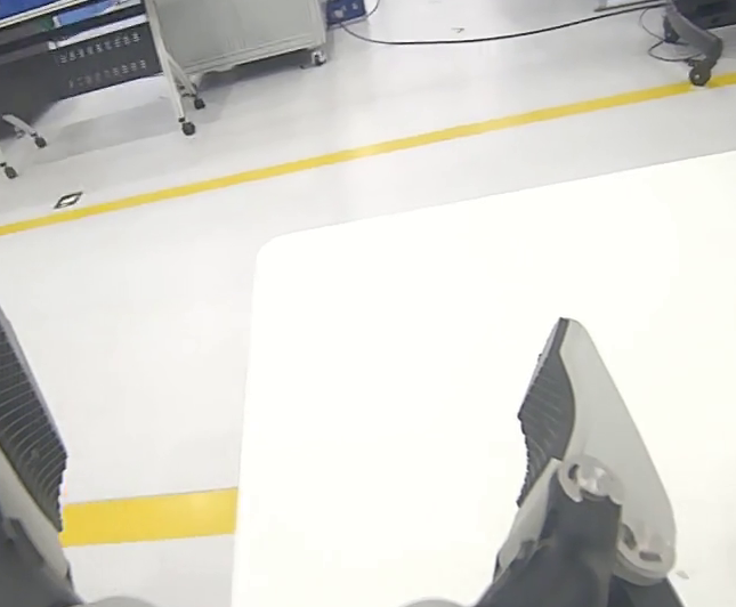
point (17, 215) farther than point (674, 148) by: 0.54 m.
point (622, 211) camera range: 0.49 m.
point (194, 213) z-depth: 2.10 m.
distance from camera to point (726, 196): 0.48 m.
